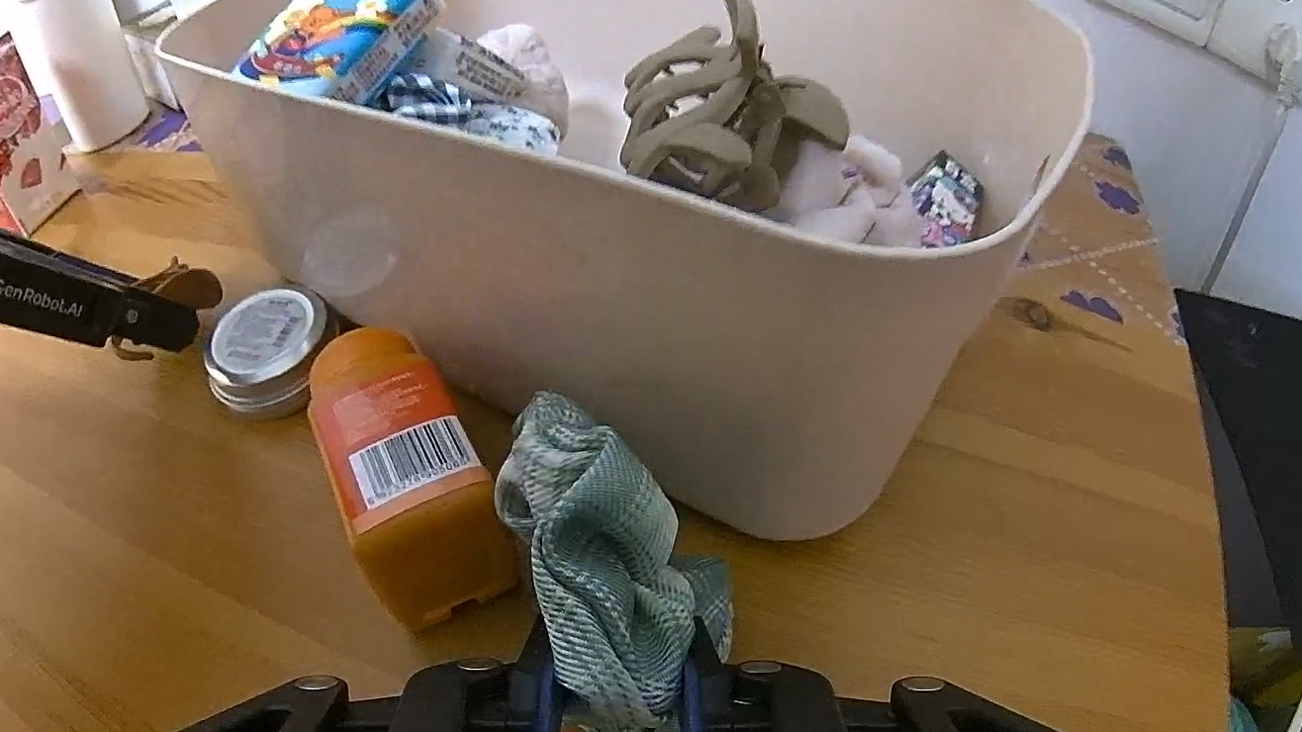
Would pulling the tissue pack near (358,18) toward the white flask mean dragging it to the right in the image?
no

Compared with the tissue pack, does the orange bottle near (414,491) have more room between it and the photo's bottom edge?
no

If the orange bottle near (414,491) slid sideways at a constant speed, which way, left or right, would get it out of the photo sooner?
left

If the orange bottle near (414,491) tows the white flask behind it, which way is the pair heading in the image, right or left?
right

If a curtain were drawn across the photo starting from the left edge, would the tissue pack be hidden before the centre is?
yes

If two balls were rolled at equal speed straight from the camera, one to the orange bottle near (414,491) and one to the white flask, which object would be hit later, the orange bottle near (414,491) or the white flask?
the white flask

